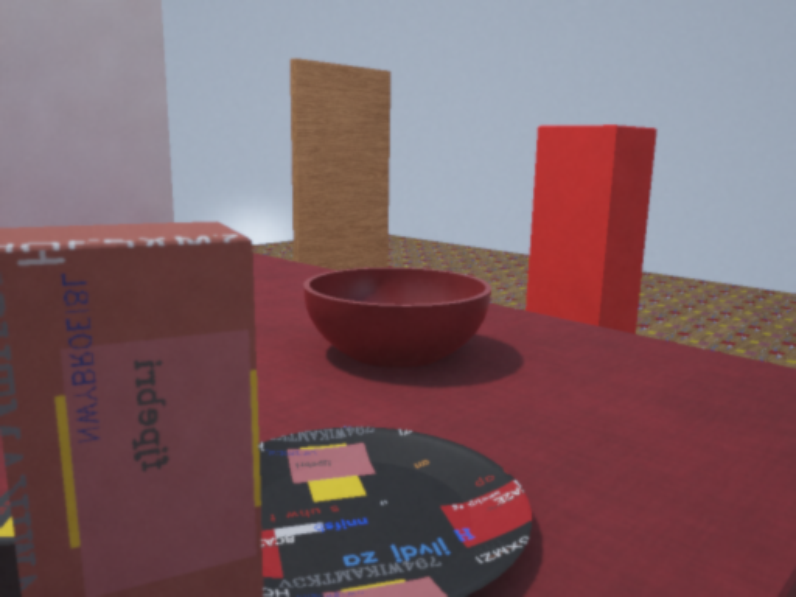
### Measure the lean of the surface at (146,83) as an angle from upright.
Roughly 0 deg

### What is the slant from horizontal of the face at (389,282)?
Roughly 81 deg

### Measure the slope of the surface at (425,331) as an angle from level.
Roughly 72 deg

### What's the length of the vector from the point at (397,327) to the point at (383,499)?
Roughly 18 cm

